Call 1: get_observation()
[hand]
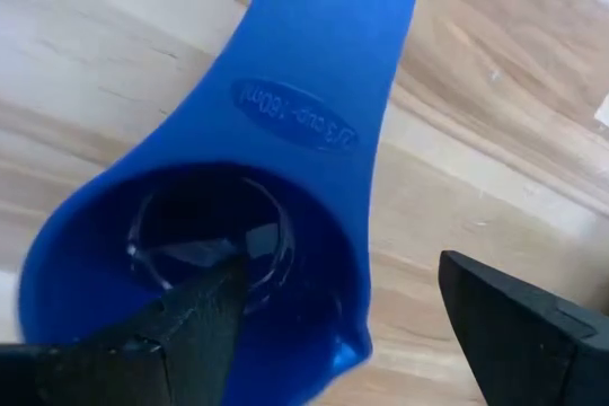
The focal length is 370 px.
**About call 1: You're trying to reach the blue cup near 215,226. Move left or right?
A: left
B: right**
A: left

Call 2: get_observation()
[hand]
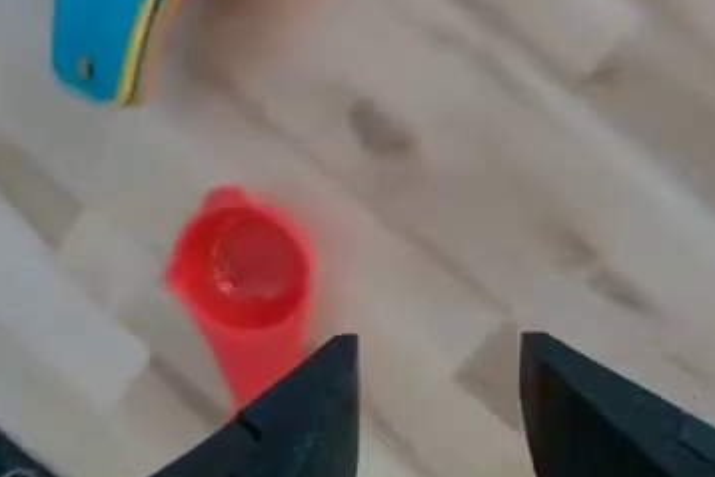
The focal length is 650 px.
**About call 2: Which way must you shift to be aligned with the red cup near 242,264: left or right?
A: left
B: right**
A: left

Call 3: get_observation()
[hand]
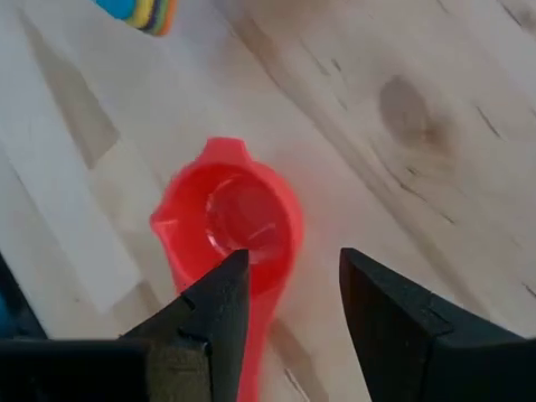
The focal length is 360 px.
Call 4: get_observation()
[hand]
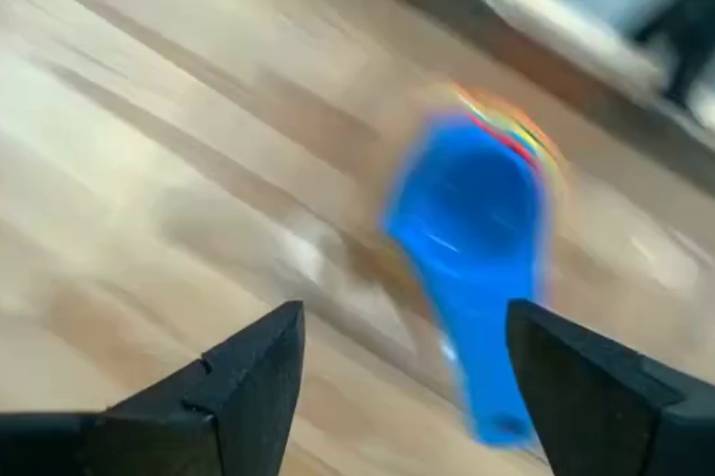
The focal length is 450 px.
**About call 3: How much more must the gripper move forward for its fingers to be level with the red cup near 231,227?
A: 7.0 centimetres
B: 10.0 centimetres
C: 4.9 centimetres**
C: 4.9 centimetres

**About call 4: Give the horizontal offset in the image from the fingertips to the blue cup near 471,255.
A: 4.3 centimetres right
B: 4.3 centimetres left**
A: 4.3 centimetres right

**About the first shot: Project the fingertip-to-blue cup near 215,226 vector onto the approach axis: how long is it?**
1.1 centimetres

